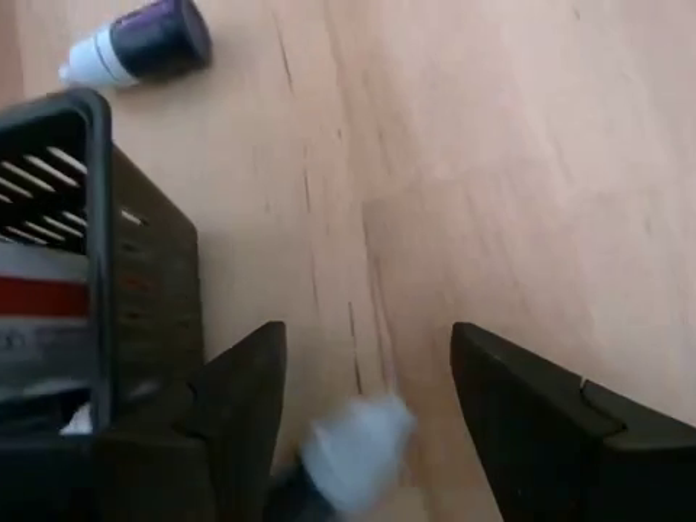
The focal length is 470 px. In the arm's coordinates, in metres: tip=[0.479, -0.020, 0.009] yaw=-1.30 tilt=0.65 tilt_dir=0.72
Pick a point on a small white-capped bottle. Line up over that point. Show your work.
Small white-capped bottle: at (354, 438)
Spot straight below the gripper: (380, 349)
Gap right in the image ≈ -0.007 m
Gap up in the image ≈ -0.022 m
Image right, in the arm's axes = (cos(yaw), sin(yaw)) = (cos(-1.30), sin(-1.30)) = (0.267, -0.964)
Image up, in the arm's axes = (-sin(yaw), cos(yaw)) = (0.964, 0.267)
Move = gap right × image right + gap up × image up = -0.007 × (0.267, -0.964) + (-0.022) × (0.964, 0.267) = (-0.023, 0.001) m
Target = tip + move = (0.479, -0.020) + (-0.023, 0.001) = (0.456, -0.019) m
Distance to move = √((-0.023)² + 0.001²) = 0.023 m
Lined up before the move (within 0.02 m)? 0.023 ≥ 0.02, so no
